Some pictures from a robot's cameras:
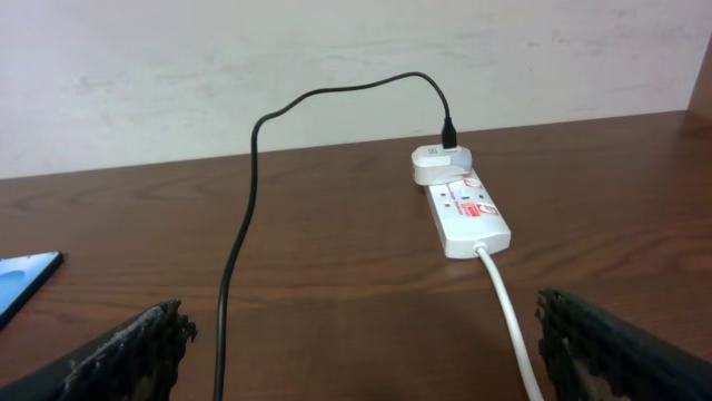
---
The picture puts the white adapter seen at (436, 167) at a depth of 0.413 metres.
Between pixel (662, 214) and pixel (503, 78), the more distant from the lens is pixel (503, 78).
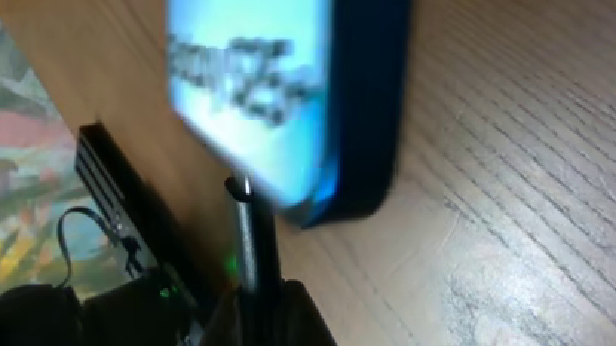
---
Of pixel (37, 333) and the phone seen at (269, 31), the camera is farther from pixel (37, 333).
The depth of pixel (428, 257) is 0.239 metres.
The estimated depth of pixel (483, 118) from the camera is 0.203 metres.
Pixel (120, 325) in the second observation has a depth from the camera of 0.338 metres.
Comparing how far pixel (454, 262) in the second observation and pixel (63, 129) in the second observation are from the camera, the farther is pixel (63, 129) in the second observation.
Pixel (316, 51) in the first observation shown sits 0.542 metres from the camera.
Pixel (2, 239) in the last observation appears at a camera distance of 0.983 metres.
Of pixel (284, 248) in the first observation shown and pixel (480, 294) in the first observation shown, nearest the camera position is pixel (480, 294) in the first observation shown.
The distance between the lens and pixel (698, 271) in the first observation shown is 0.296 metres.
